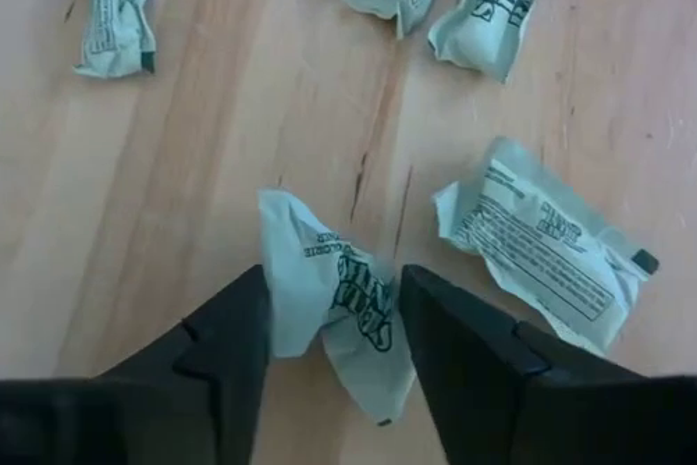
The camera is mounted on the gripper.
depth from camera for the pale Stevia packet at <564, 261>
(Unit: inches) Around 4.2 inches
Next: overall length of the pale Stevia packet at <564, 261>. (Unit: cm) Around 4.9 centimeters
